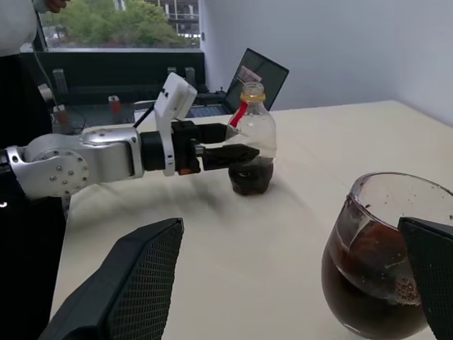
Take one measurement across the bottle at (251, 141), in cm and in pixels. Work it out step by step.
True size: about 15.5 cm
Opposite edges: (251, 82), (251, 194)
Apparent size = 194 - 82 = 112 px
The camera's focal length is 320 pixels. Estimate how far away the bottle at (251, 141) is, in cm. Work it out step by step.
Depth = focal length * true size / apparent size = 320 * 15.5 / 112 = 44.3 cm
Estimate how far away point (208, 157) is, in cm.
41.5
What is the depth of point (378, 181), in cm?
20.3
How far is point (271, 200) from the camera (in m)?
0.467
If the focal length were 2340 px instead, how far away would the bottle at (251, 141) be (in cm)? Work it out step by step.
Depth = focal length * true size / apparent size = 2340 * 15.5 / 112 = 323.8 cm
